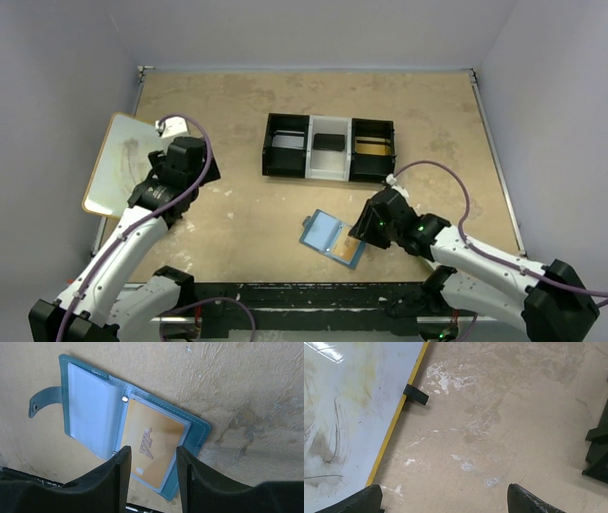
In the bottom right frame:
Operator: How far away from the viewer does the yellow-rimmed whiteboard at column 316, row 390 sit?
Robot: 24.2 centimetres
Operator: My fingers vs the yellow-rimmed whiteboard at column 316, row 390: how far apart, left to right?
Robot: left: 13.2 centimetres
